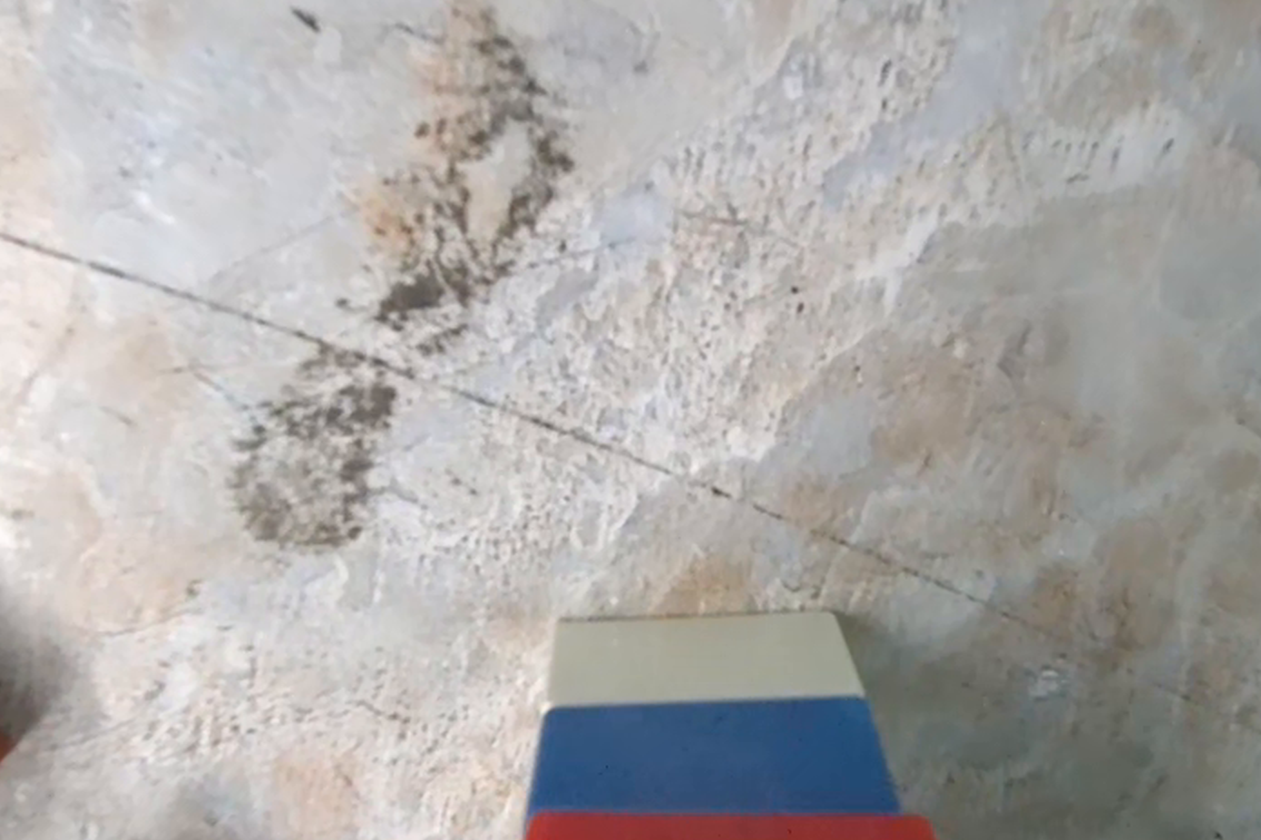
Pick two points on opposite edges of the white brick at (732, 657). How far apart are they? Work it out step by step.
Real size ≈ 3.0 cm
Edge pixels: (551, 665), (850, 653)
Size in pixels = sqrt((850 - 551)^2 + (665 - 653)^2) = 299 px
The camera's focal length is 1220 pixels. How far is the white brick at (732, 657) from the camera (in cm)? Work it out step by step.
Depth = focal length * real size / size in pixels = 1220 * 3.0 / 299 = 12.2 cm
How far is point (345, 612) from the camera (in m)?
0.133
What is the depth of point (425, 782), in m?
0.139
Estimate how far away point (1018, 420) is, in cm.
13.3
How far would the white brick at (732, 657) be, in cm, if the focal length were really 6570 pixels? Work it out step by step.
Depth = focal length * real size / size in pixels = 6570 * 3.0 / 299 = 65.9 cm
